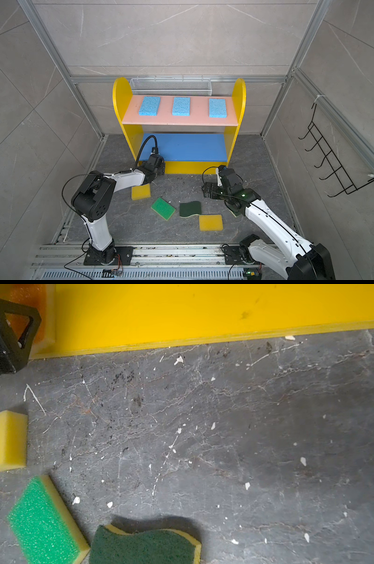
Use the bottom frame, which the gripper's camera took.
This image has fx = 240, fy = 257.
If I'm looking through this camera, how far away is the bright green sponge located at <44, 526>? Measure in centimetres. 27.8
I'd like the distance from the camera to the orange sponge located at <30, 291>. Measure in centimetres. 35.1
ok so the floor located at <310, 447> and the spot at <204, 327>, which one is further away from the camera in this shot spot at <204, 327>
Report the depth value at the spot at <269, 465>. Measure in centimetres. 20.8
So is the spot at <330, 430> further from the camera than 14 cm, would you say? Yes
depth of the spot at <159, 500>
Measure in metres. 0.246
